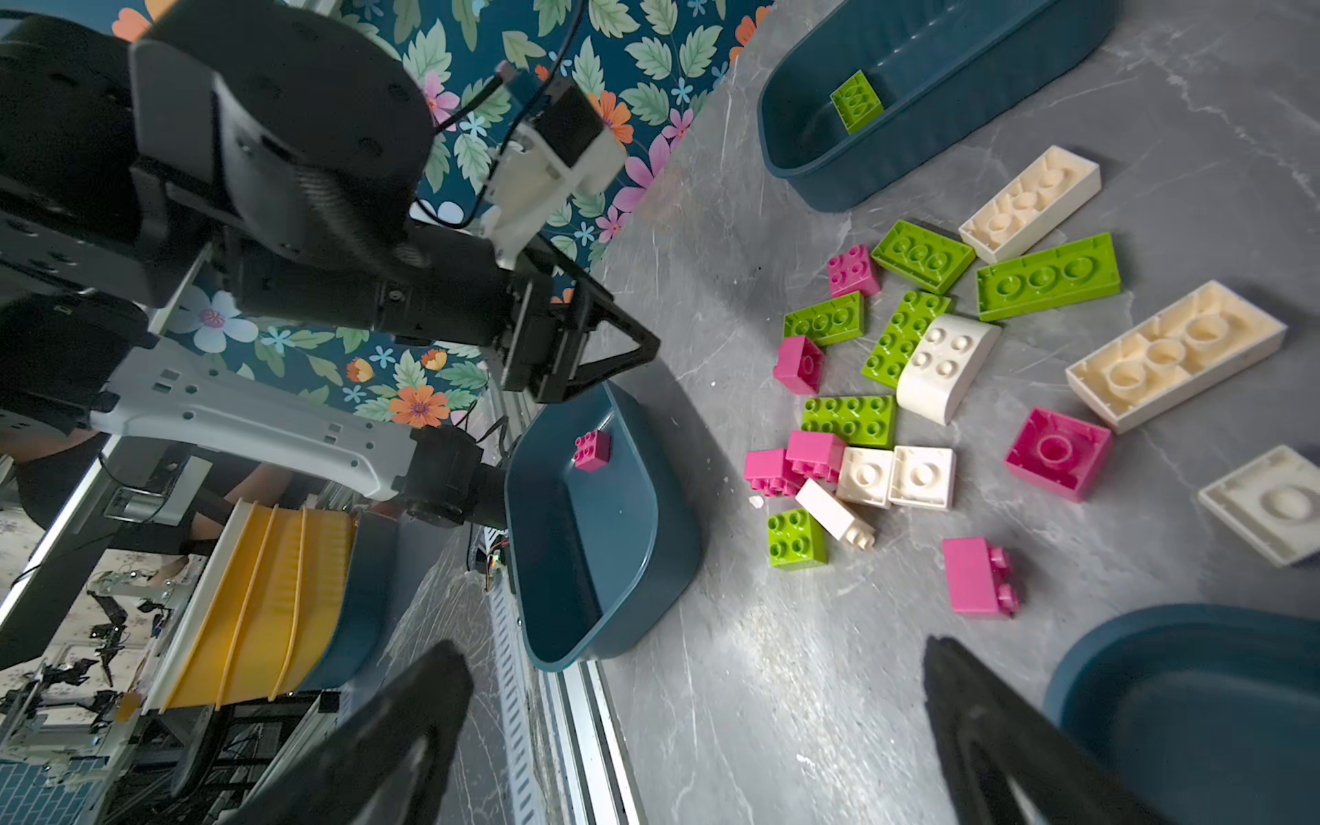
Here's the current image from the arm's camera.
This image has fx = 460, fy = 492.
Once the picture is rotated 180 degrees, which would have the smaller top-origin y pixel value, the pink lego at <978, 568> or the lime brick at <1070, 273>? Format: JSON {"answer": "the pink lego"}
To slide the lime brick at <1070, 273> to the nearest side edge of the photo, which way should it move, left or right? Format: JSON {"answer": "right"}
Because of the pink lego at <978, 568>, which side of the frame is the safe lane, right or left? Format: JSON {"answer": "left"}
